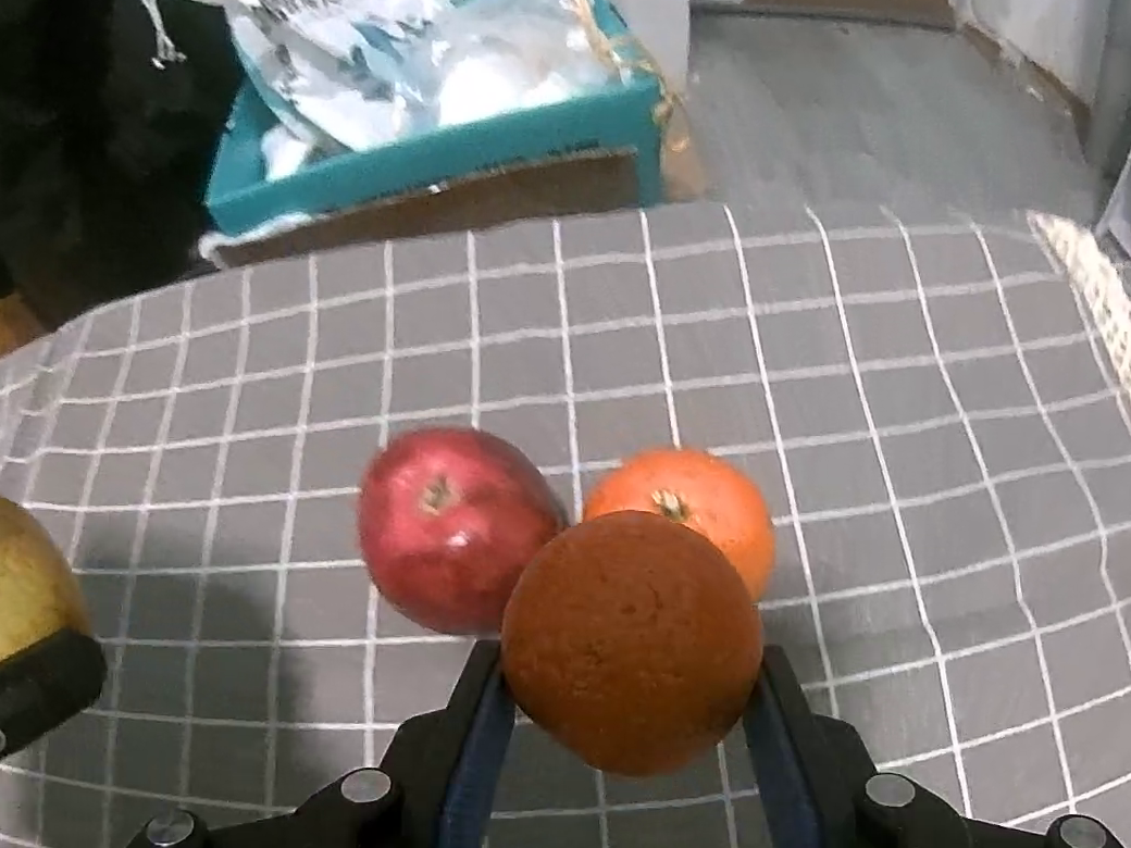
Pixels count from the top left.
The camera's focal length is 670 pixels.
A curtain is raised over the photo from its bottom edge. Which of the orange at [694, 486] or the fruit at [633, 634] gets covered first? Answer: the fruit
To bring the camera into contact with one of the orange at [694, 486] or the fruit at [633, 634], which needs less travel? Answer: the fruit
